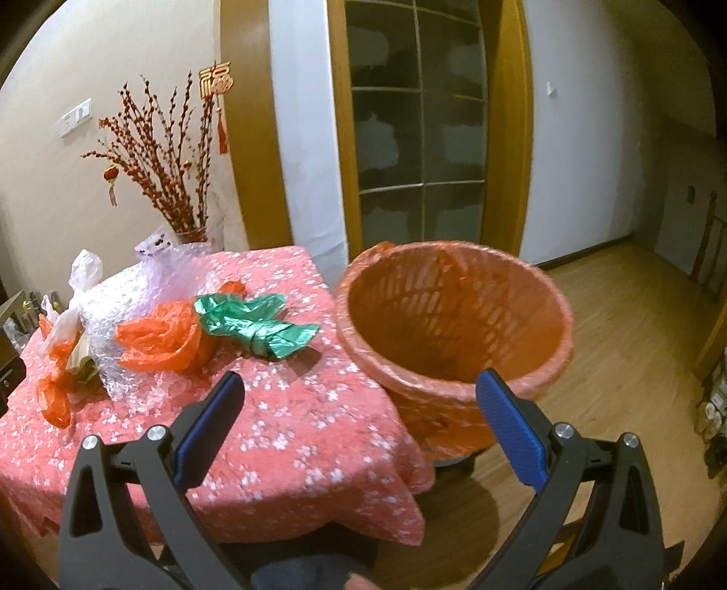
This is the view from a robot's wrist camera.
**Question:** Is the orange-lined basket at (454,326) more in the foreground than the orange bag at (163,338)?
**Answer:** no

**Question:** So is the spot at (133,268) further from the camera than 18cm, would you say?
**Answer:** yes

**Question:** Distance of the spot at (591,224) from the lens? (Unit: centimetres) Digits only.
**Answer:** 169.0

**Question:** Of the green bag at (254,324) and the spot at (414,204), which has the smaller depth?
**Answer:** green bag at (254,324)

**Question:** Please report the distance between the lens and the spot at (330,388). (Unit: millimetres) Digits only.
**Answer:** 221

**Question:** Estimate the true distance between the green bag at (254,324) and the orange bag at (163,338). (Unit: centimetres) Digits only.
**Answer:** 9.1

